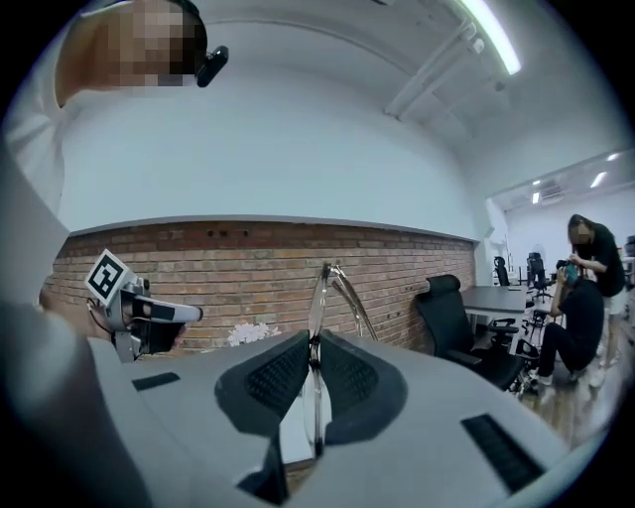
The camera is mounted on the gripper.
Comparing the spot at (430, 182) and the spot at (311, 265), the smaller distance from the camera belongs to the spot at (311, 265).
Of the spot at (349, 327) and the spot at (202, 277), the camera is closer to the spot at (202, 277).
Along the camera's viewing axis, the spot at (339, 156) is 86.2 cm out.
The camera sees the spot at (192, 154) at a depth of 56.0 cm.
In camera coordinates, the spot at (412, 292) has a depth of 112.1 cm.
